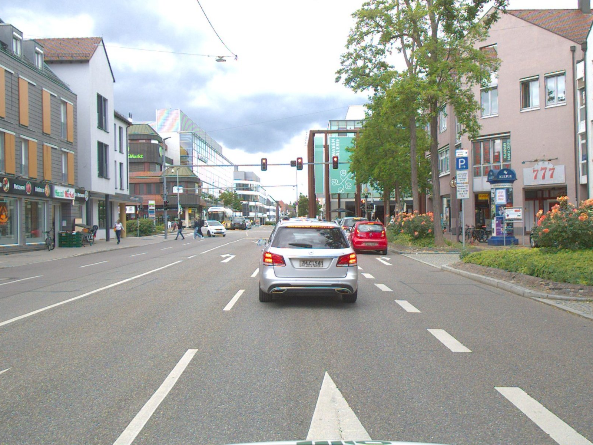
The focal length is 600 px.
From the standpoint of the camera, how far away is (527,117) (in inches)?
1663

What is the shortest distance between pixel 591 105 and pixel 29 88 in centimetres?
3159

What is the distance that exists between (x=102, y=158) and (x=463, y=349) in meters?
39.2

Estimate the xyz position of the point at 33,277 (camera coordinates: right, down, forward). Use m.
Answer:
(-7.23, 1.44, 16.65)

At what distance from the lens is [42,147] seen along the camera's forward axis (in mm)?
32188

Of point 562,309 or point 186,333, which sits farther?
point 562,309

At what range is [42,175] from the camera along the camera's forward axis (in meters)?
32.1

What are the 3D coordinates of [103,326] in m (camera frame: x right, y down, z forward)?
(-2.70, 1.39, 8.46)

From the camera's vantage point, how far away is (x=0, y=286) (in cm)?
1449

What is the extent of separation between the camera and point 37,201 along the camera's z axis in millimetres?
31853

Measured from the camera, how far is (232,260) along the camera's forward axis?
22153 mm

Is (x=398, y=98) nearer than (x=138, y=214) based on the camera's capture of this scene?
Yes

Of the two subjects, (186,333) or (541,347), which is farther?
(186,333)

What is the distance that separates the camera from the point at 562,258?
13.6m

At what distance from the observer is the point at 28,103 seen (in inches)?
1200

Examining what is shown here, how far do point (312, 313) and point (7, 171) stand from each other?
23.4 m

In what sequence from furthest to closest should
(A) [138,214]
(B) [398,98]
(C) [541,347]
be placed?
(A) [138,214]
(B) [398,98]
(C) [541,347]

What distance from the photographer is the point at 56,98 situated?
112 ft

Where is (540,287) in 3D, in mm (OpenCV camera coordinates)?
(5109, 1310, 12423)

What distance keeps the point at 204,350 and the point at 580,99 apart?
38861mm

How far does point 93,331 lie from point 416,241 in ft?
80.9

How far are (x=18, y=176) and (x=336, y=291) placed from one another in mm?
24018

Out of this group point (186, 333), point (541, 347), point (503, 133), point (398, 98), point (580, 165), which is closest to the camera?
point (541, 347)
